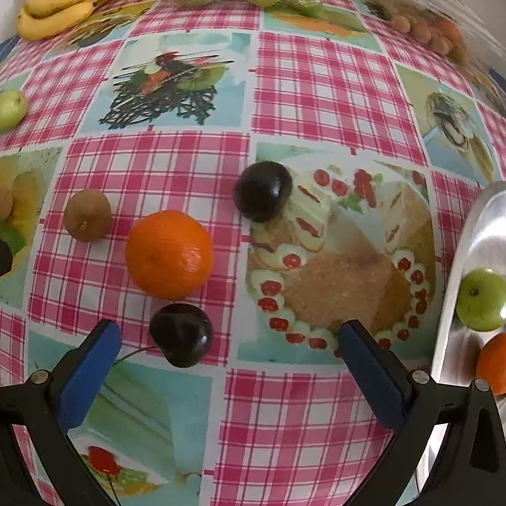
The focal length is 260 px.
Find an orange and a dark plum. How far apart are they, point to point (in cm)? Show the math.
Orange: at (169, 248), depth ≈ 9.3 cm
Dark plum: at (262, 189), depth ≈ 10.4 cm
Difference across the image ≈ 4.3 cm
Depth difference = 10.4 - 9.3 = 1.1 cm
Distance = √(difference across the image² + depth difference²) = √(4.3² + 1.1²) = 4.4 cm
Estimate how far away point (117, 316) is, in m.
0.117
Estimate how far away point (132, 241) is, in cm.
9.7
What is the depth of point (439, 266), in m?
0.115
